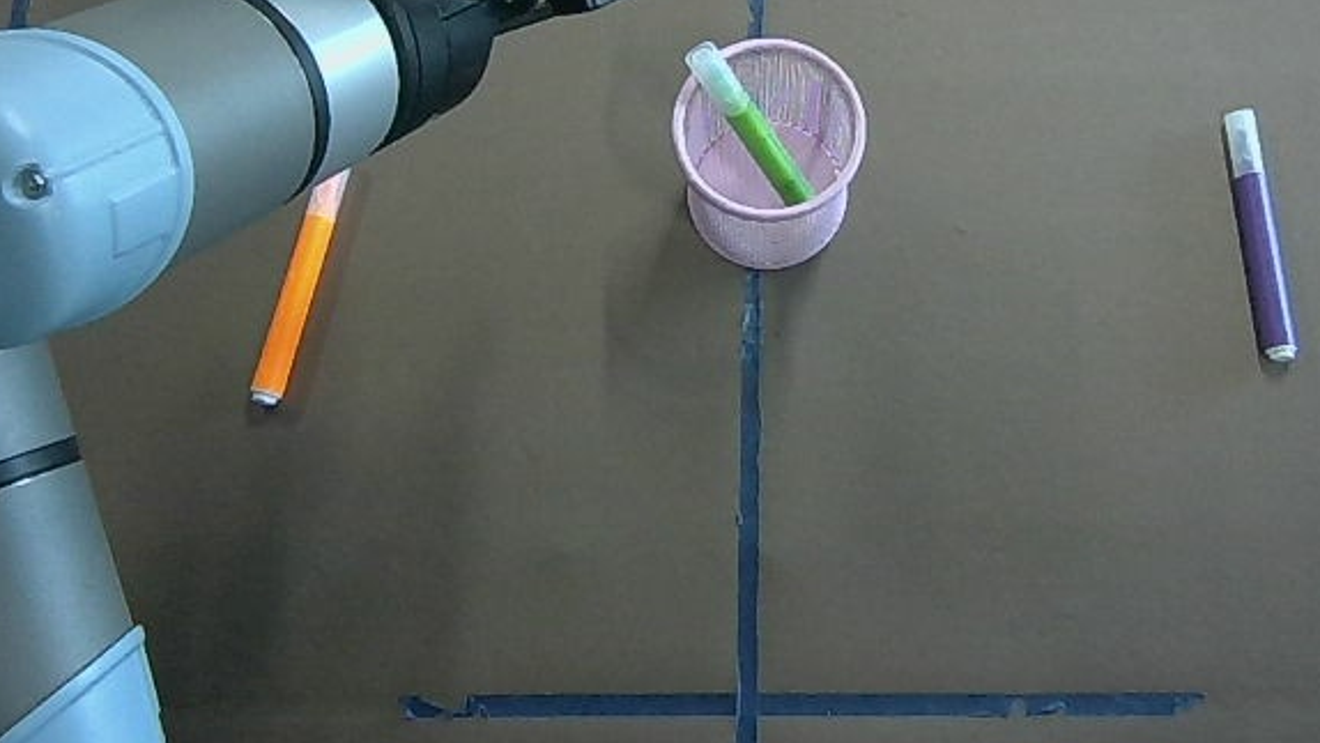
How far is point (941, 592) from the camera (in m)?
0.775
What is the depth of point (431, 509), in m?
0.789
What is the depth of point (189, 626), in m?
0.765
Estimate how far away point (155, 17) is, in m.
0.443
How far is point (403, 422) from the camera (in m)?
0.806
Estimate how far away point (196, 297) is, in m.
0.825
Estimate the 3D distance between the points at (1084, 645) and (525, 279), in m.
0.330
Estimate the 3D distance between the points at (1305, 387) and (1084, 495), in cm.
12.8
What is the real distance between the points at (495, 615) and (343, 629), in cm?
7.2
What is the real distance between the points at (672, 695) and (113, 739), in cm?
33.2
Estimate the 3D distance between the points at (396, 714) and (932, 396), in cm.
29.7
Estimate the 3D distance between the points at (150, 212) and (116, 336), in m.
0.448
